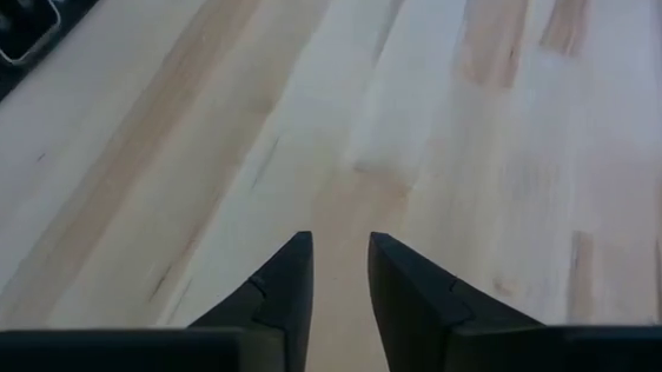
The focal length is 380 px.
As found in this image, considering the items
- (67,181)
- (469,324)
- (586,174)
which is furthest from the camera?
(586,174)

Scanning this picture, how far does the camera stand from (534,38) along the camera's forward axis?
274mm

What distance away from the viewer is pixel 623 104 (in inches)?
10.05

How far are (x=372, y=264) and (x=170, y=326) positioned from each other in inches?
4.39

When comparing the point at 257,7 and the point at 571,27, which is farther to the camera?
the point at 571,27

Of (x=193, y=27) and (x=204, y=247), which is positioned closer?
(x=204, y=247)

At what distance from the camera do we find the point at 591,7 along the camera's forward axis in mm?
296

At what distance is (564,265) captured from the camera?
7.89 inches

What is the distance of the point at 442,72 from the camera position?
0.250m

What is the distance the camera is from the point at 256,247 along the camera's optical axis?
0.186 m

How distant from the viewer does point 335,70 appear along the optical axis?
0.792 ft

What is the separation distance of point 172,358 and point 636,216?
260 mm

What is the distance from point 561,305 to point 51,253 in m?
0.245

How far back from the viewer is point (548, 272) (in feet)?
0.649

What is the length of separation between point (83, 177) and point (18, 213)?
33 millimetres

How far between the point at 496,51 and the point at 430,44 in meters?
0.045

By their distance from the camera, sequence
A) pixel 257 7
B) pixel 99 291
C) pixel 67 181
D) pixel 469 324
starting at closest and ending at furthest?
pixel 469 324 < pixel 99 291 < pixel 67 181 < pixel 257 7

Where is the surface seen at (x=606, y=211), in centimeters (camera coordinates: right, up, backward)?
(15.1, -1.4, -21.8)

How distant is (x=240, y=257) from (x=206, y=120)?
0.271ft

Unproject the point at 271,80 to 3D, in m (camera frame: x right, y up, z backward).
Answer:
(-0.036, 0.064, -0.232)

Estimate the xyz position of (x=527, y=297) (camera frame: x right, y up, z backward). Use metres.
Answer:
(0.095, -0.054, -0.191)

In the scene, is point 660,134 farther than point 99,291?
Yes

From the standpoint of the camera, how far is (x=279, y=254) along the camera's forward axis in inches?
3.43
